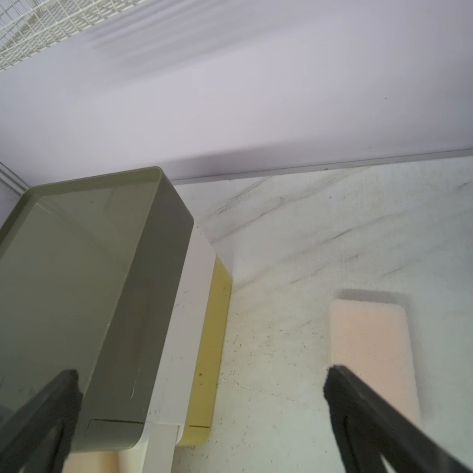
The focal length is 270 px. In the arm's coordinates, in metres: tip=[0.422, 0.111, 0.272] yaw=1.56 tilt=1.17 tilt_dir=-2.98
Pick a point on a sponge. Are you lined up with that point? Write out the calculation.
Sponge: at (371, 347)
Spot straight below the gripper: (291, 433)
Offset right in the picture ≈ 0.096 m
Offset up in the picture ≈ 0.064 m
Picture right, in the arm's axes = (cos(yaw), sin(yaw)) = (cos(1.56), sin(1.56)) = (0.011, 1.000)
Picture up, in the arm's axes = (-sin(yaw), cos(yaw)) = (-1.000, 0.011)
Move = offset right × picture right + offset up × picture up = 0.096 × (0.011, 1.000) + 0.064 × (-1.000, 0.011) = (-0.063, 0.097) m
Target = tip + move = (0.422, 0.111) + (-0.063, 0.097) = (0.359, 0.208) m
Length of the move = √((-0.063)² + 0.097²) = 0.116 m
Lined up (within 0.02 m)? 0.116 ≥ 0.02, so no
